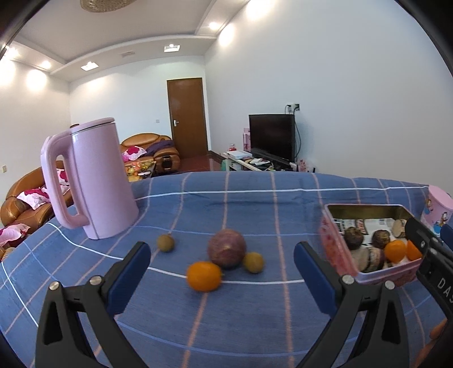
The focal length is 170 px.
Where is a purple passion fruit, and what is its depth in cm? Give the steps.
Position in the image: (226, 248)
Opposite edges: (210, 238), (243, 258)
Apparent size = sqrt((243 - 210)^2 + (258 - 238)^2) = 39 px
Actual size: about 4.7 cm
Depth = focal length * actual size / apparent size = 170 * 4.7 / 39 = 20.5 cm
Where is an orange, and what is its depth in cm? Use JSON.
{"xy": [204, 276], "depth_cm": 17.0}
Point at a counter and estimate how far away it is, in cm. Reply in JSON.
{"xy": [255, 311], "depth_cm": 14.8}
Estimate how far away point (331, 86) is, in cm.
95.7
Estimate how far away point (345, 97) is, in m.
0.88
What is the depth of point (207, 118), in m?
4.09
